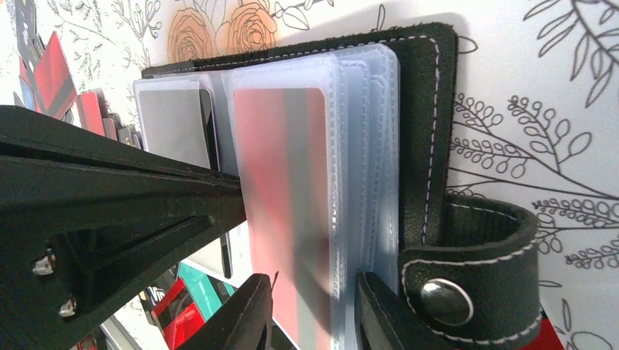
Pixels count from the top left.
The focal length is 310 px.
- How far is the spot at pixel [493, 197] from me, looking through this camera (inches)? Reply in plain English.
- The range from the camera to the spot at pixel [493, 197] is 2.9 inches.
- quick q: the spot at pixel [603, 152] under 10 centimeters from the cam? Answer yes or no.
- Yes.
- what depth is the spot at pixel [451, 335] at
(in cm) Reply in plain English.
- From the viewpoint of this photo, the spot at pixel [451, 335] is 6.3 centimeters away.
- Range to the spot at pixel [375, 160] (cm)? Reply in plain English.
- The estimated depth of the spot at pixel [375, 160] from the camera is 8.0 centimeters.
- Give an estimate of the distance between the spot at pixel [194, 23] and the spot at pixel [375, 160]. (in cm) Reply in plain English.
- In the real scene, the spot at pixel [194, 23] and the spot at pixel [375, 160] are separated by 10.3 centimeters, point to point.
